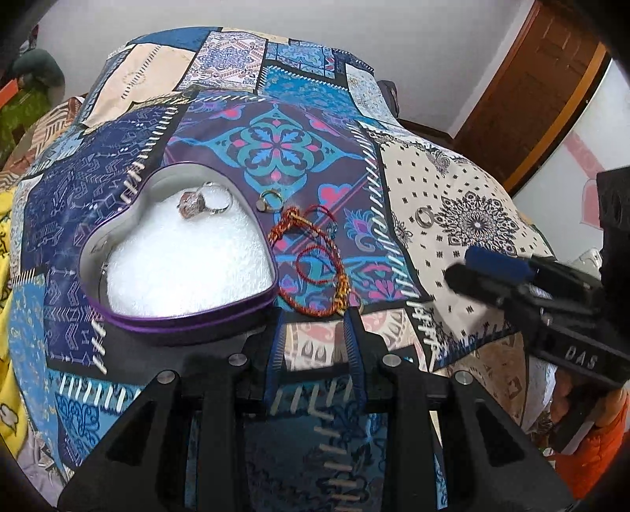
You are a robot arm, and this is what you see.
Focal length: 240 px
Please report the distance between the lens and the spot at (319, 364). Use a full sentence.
In camera coordinates, the spot at (319, 364) has a depth of 120 mm.
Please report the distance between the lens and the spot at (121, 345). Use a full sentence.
In camera coordinates, the spot at (121, 345) has a depth of 87 mm.
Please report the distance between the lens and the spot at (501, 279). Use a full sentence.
In camera coordinates, the spot at (501, 279) has a depth of 103 mm.
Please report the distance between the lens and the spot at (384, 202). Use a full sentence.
In camera coordinates, the spot at (384, 202) has a depth of 213 mm.
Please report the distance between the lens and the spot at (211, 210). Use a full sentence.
In camera coordinates, the spot at (211, 210) has a depth of 120 mm.
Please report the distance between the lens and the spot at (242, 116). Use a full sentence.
In camera coordinates, the spot at (242, 116) has a depth of 194 mm.
